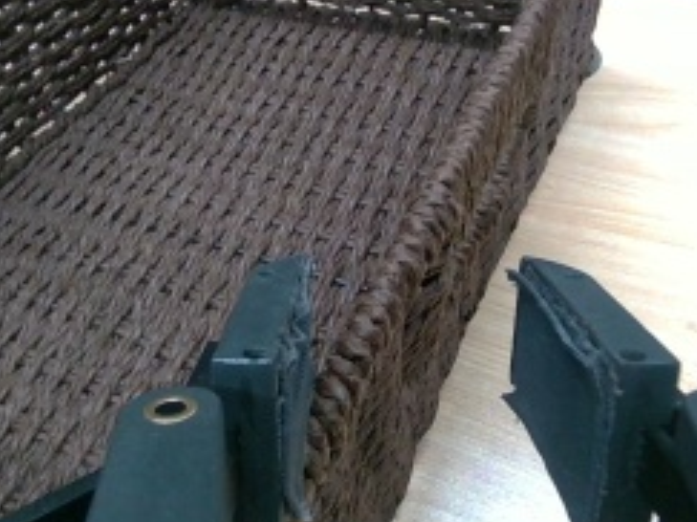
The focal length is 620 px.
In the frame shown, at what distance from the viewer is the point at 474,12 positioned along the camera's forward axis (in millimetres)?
334

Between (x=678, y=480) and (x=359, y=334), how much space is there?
4.5 centimetres

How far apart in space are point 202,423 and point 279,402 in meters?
0.011

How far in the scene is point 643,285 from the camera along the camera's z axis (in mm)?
249

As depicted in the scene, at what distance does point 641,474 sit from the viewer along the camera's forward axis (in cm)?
7.4

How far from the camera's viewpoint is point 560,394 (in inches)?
3.40

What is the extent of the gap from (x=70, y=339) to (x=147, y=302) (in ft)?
0.111

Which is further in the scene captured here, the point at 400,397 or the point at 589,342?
the point at 400,397

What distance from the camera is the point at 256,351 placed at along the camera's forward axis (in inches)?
2.96

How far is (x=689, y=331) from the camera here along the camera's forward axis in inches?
9.22

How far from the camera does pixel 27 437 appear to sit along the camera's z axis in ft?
0.754

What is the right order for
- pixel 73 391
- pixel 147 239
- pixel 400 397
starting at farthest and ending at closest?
pixel 147 239 > pixel 73 391 > pixel 400 397

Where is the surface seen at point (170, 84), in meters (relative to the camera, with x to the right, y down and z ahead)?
(-0.100, -0.099, 0.353)

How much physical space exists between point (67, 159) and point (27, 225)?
0.044 m

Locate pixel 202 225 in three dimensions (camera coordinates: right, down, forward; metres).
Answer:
(-0.066, -0.016, 0.284)

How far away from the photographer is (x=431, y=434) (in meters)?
0.221

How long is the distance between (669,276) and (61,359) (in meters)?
0.247

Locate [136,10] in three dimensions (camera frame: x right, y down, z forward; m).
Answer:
(-0.122, -0.144, 0.360)

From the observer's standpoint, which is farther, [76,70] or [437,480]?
[76,70]

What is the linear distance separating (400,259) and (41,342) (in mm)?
207

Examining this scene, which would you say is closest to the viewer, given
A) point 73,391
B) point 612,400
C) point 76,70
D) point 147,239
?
point 612,400

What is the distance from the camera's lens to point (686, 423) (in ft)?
0.218

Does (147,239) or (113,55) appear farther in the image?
(113,55)
